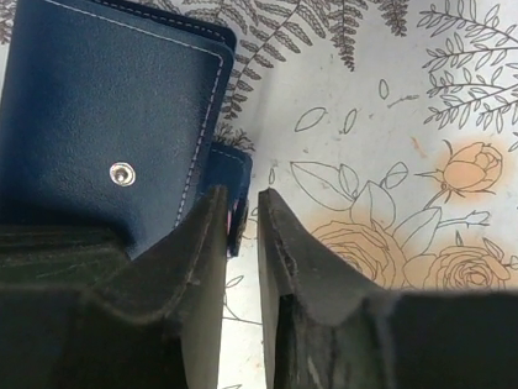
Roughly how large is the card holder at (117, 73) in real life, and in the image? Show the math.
True span: about 7.4 cm
Opposite edges: (84, 222), (130, 4)
Apparent span = sqrt((130 - 84)^2 + (222 - 4)^2) = 223 px
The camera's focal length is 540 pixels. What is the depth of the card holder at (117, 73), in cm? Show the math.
Depth = focal length * true span / apparent span = 540 * 7.4 / 223 = 17.9 cm
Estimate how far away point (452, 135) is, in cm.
17.6
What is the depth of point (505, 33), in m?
0.167
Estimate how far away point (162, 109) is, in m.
0.168
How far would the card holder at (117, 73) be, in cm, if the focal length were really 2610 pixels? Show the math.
Depth = focal length * true span / apparent span = 2610 * 7.4 / 223 = 86.6 cm
